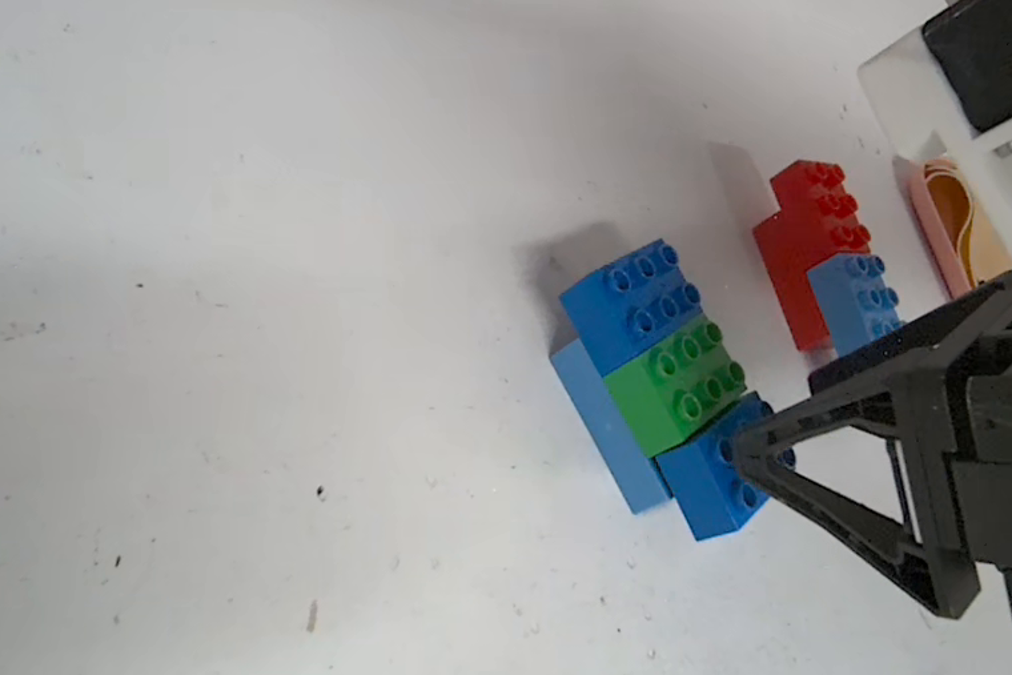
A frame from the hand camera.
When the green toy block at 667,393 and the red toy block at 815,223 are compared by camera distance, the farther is the red toy block.
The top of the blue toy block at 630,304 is 1.6 inches above the table.
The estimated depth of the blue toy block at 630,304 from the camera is 12.7 inches.
